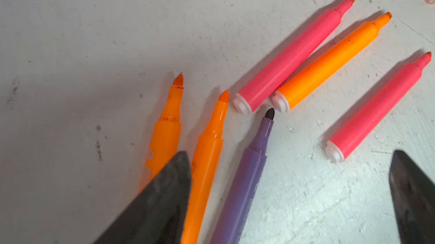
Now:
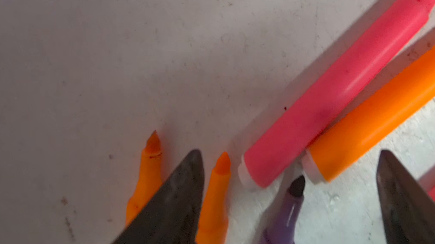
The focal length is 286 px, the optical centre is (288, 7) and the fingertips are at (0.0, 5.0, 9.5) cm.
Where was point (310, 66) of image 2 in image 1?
[277, 46]
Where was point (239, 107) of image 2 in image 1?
[233, 67]
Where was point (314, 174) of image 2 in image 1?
[281, 105]
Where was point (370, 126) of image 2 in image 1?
[313, 78]
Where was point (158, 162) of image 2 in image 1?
[181, 93]
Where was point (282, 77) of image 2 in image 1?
[260, 50]
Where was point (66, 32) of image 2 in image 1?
[121, 9]
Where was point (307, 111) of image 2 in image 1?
[278, 66]
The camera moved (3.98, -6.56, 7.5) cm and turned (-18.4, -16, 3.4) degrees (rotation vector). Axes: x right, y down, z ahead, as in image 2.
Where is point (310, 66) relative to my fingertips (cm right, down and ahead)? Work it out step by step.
Match in image 1: (277, 46)
Lens distortion: small
Without the rotation = (277, 46) rotated by (18.4, 16, -3.4) degrees = (359, -49)
Shift in y = -49 - 66 = -115 px
Pixels from centre = -49 - 7 = -56 px
Depth = (focal length · move down - pixels from centre · move ahead) / shift = (286 · (-6.56) - (-56) · 7.5) / (-115) = (-1876.16 - (-420)) / (-115) = -1456.16 / (-115) = 12.7 cm
Right of the camera = (x - centre x) · depth / focal length = (310 - 288) · 12.7 / 286 = 1.0 cm
Down from the camera = (y - centre y) · depth / focal length = (66 - 7) · 12.7 / 286 = 2.6 cm
Offset = (right, down, depth) - fingertips = (1.0, 2.6, 12.7) - (0.0, 5.0, 9.5) = (1.0, -2.4, 3.2) cm
Between the fingers? no
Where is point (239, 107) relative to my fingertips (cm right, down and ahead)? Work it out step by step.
Match in image 1: (233, 67)
Lens distortion: small
Without the rotation = (233, 67) rotated by (18.4, 16, -3.4) degrees = (315, -26)
Shift in y = -26 - 107 = -133 px
Pixels from centre = -26 - 7 = -33 px
Depth = (focal length · move down - pixels from centre · move ahead) / shift = (286 · (-6.56) - (-33) · 7.5) / (-133) = (-1876.16 - (-247.5)) / (-133) = -1628.66 / (-133) = 12.2 cm
Right of the camera ≈ -2.1 cm
Down from the camera ≈ 4.1 cm
Offset = (right, down, depth) - fingertips = (-2.1, 4.1, 12.2) - (0.0, 5.0, 9.5) = (-2.1, -0.9, 2.7) cm
Between the fingers? no
